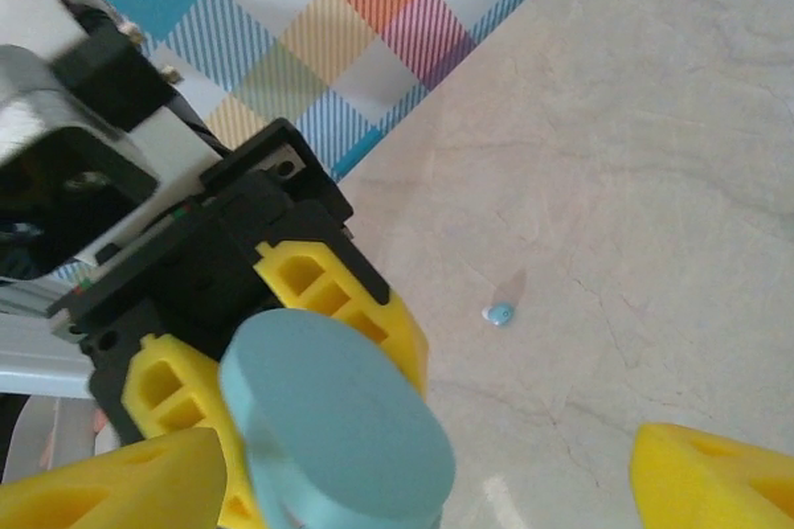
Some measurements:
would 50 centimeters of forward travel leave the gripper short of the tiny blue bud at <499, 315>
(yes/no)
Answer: no
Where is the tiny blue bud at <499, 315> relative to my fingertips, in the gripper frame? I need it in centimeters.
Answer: 6.6 centimeters right, then 16.6 centimeters down, then 30.5 centimeters forward
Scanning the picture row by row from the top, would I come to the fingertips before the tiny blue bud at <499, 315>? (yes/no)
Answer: no
